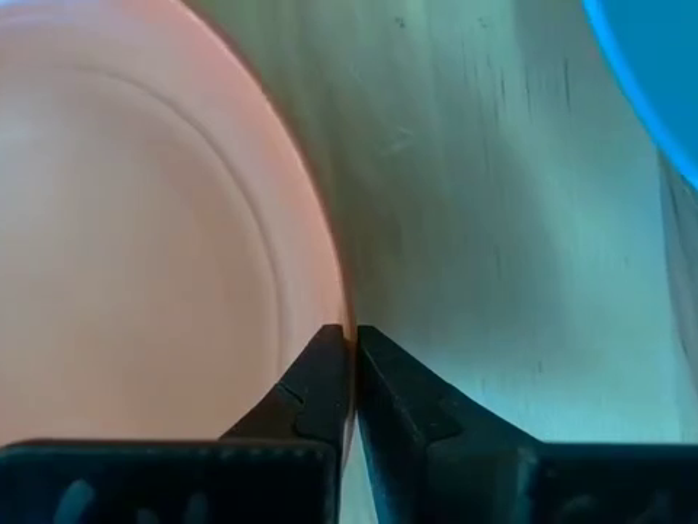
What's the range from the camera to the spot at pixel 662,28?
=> 8.4cm.
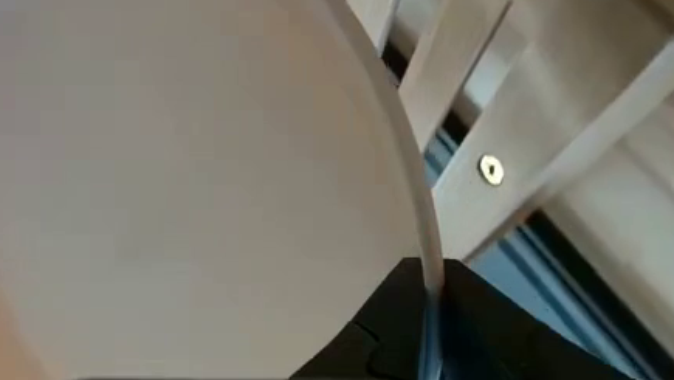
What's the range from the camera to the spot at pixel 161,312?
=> 16.1cm.
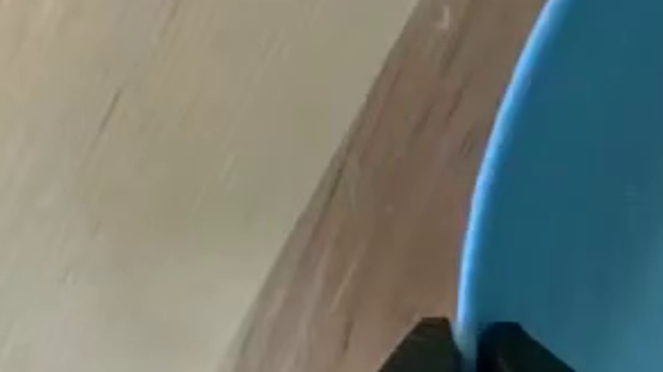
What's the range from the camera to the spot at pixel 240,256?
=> 12.3cm.
